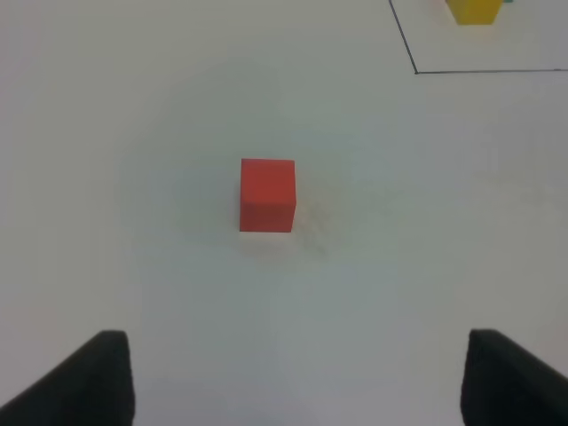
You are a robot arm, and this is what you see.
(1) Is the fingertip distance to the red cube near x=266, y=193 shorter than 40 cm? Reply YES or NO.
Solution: YES
